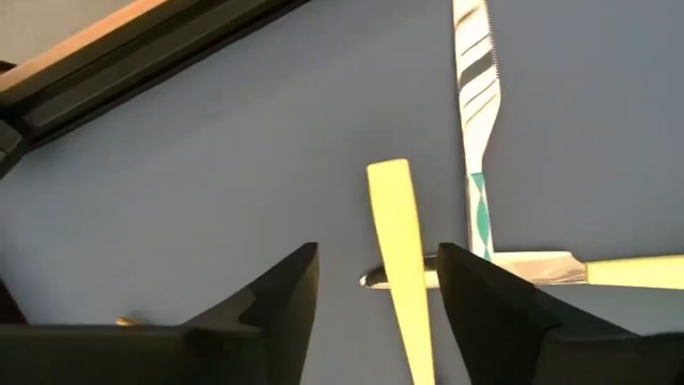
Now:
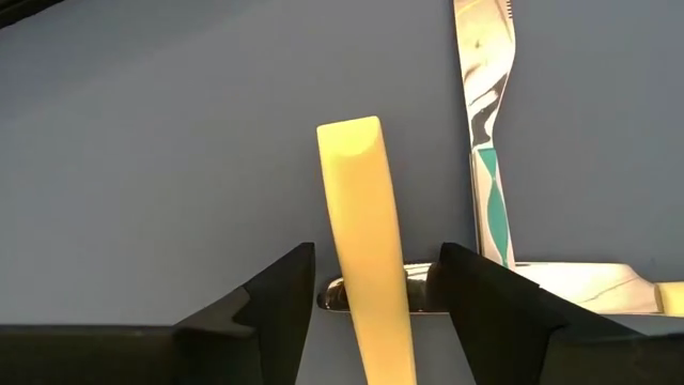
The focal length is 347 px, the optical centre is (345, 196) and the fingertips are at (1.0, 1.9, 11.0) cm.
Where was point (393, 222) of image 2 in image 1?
[417, 231]
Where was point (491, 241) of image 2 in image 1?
[478, 237]
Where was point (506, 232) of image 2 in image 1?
[488, 231]
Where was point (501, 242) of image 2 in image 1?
[485, 238]
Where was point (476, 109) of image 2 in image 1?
[470, 147]
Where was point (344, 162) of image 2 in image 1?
[385, 192]
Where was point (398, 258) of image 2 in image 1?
[420, 255]
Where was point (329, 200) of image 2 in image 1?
[375, 216]
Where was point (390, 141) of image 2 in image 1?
[414, 173]
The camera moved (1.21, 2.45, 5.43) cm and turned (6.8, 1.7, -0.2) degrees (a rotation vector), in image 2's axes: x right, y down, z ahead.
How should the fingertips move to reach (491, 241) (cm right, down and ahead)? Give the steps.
In image 1: (478, 237)
Lens distortion: small
With the camera's turn undone = (478, 237) rotated by (-6.8, -1.7, 0.2) degrees = (469, 279)
Parallax in y = 279 - 241 = 38 px
Pixels from centre = 279 - 196 = 83 px
Depth = (focal length * move down - pixels from centre * move ahead) / parallax = (347 * 2.45 - 83 * 5.43) / 38 = (850.15 - 450.69) / 38 = 399.46 / 38 = 10.5 cm
Right of the camera = (x - centre x) * depth / focal length = (491 - 345) * 10.5 / 347 = 4.4 cm
Down from the camera = (y - centre y) * depth / focal length = (241 - 196) * 10.5 / 347 = 1.4 cm
From the fingertips = (right, down, depth) - fingertips = (4.4, 1.4, 10.5) - (1.0, 1.9, 11.0) = (3.4, -0.5, -0.5) cm
Between the fingers? maybe
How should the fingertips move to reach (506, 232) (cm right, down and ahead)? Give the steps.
In image 1: (488, 231)
Lens distortion: small
With the camera's turn undone = (488, 231) rotated by (-6.8, -1.7, 0.2) degrees = (479, 273)
Parallax in y = 273 - 232 = 41 px
Pixels from centre = 273 - 196 = 77 px
Depth = (focal length * move down - pixels from centre * move ahead) / parallax = (347 * 2.45 - 77 * 5.43) / 41 = (850.15 - 418.11) / 41 = 432.04 / 41 = 10.5 cm
Right of the camera = (x - centre x) * depth / focal length = (506 - 345) * 10.5 / 347 = 4.9 cm
Down from the camera = (y - centre y) * depth / focal length = (232 - 196) * 10.5 / 347 = 1.1 cm
From the fingertips = (right, down, depth) - fingertips = (4.9, 1.1, 10.5) - (1.0, 1.9, 11.0) = (3.9, -0.8, -0.5) cm
Between the fingers? maybe
